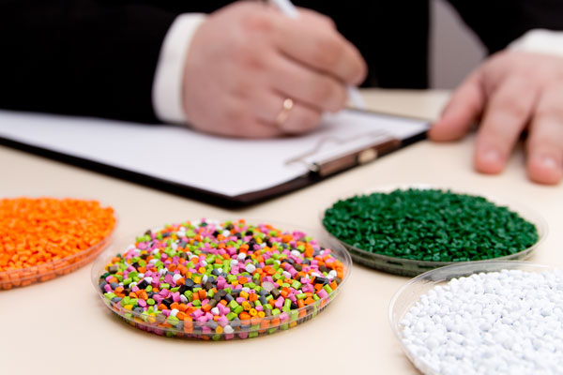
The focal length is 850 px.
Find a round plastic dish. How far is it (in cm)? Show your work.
Location: (240, 330)
Endpoints: (101, 300), (342, 287)
Size in the image = √((342 − 101)² + (300 − 287)²) = 241 px
Physical size ≈ 8.2 cm
Distance from the camera = focal length × physical size ÷ size in the image = 850 × 8.2 ÷ 241 = 28.9 cm
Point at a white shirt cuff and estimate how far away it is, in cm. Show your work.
Location: (174, 68)
Endpoints: (163, 121), (185, 13)
Size in the image = √((185 − 163)² + (121 − 13)²) = 110 px
Physical size ≈ 6.4 cm
Distance from the camera = focal length × physical size ÷ size in the image = 850 × 6.4 ÷ 110 = 49.5 cm
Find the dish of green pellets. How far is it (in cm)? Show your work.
Location: (428, 230)
Endpoints: (323, 224), (542, 233)
Size in the image = √((542 − 323)² + (233 − 224)²) = 219 px
Physical size ≈ 8.7 cm
Distance from the camera = focal length × physical size ÷ size in the image = 850 × 8.7 ÷ 219 = 33.8 cm
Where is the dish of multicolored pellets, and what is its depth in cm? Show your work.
Location: (220, 279)
Endpoints: (97, 283), (348, 272)
Size in the image = √((348 − 97)² + (283 − 272)²) = 251 px
Physical size ≈ 8.9 cm
Distance from the camera = focal length × physical size ÷ size in the image = 850 × 8.9 ÷ 251 = 30.1 cm
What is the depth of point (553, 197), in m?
0.397
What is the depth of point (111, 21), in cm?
51.7
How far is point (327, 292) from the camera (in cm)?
29.9
